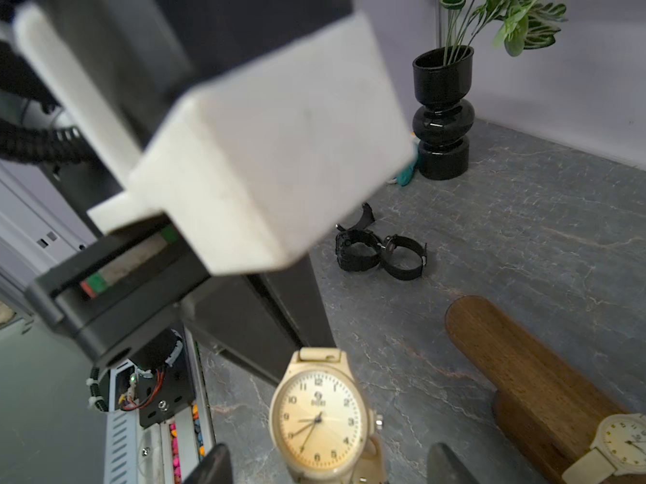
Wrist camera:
Looking at this image, would you say the watch at pixel column 630, row 441 sits within 300 mm of the gripper's fingertips in a direct line? Yes or no?
Yes.

To end up at the wooden stand at pixel column 531, row 403, should the watch at pixel column 630, row 441 be nudged left or right?
left

would the gripper's fingertips end up beyond the wooden stand at pixel column 531, row 403 after going 250 mm forward? Yes or no?
Yes.

